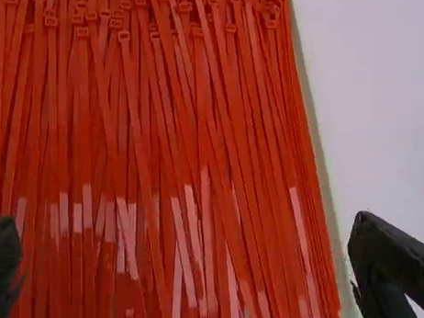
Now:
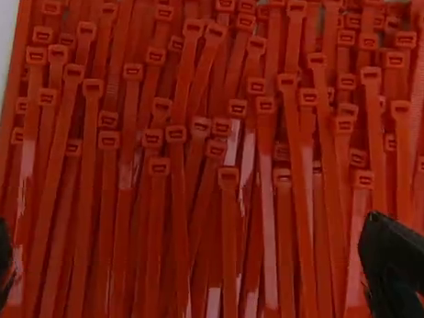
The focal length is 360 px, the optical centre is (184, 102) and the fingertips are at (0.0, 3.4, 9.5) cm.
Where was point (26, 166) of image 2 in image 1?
out of view
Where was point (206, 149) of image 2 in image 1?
[110, 23]
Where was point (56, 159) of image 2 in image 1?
[18, 33]
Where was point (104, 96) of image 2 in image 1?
[46, 1]
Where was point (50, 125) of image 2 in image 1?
[13, 15]
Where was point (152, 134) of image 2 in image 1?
[77, 16]
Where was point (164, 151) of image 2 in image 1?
[85, 27]
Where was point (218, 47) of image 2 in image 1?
out of view
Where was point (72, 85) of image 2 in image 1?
out of view
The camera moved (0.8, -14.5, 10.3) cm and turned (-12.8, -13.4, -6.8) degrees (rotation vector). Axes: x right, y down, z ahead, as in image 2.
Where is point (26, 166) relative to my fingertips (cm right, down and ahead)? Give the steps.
Match in image 1: out of view, so can't triangulate
Depth: about 15.7 cm
Right of the camera = (x - centre x) * depth / focal length = (26 - 184) * 15.7 / 360 = -6.9 cm
Down from the camera = (y - centre y) * depth / focal length = (166 - 102) * 15.7 / 360 = 2.8 cm
Offset = (right, down, depth) - fingertips = (-6.9, 2.8, 15.7) - (0.0, 3.4, 9.5) = (-6.9, -0.6, 6.2) cm
Between the fingers? no
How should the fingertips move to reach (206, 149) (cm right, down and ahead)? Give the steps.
Match in image 1: (110, 23)
Lens distortion: small
Corrected for the turn = (110, 23) rotated by (12.8, 13.4, 6.8) degrees = (208, -69)
Disparity in y = -69 - 149 = -218 px
Pixels from centre = -69 - 102 = -171 px
Depth = (focal length * move down - pixels from centre * move ahead) / disparity = (360 * (-14.5) - (-171) * 10.3) / (-218) = (-5220 - (-1761.3)) / (-218) = -3458.7 / (-218) = 15.9 cm
Right of the camera = (x - centre x) * depth / focal length = (206 - 184) * 15.9 / 360 = 1.0 cm
Down from the camera = (y - centre y) * depth / focal length = (149 - 102) * 15.9 / 360 = 2.1 cm
Offset = (right, down, depth) - fingertips = (1.0, 2.1, 15.9) - (0.0, 3.4, 9.5) = (1.0, -1.3, 6.4) cm
Between the fingers? no
